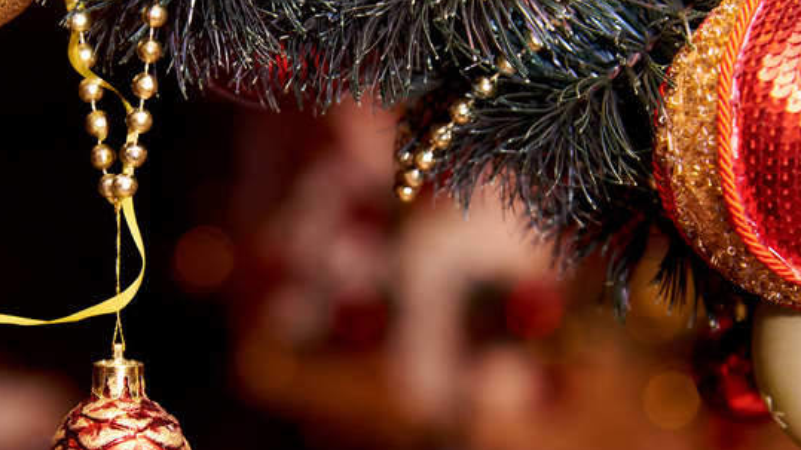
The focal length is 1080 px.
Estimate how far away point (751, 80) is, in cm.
29.0
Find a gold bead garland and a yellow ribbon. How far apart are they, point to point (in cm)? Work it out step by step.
Gold bead garland: pixel (445, 131), depth ~ 34.0 cm
Yellow ribbon: pixel (76, 317), depth ~ 31.1 cm
Gap in the image plane ~ 12.4 cm
Depth gap = 34.0 - 31.1 = 2.9 cm
Straight-line distance = sqrt(gap in the image plane**2 + depth gap**2) = sqrt(12.4**2 + 2.9**2) = 12.7 cm
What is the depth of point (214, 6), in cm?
30.2
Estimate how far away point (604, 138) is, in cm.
31.5
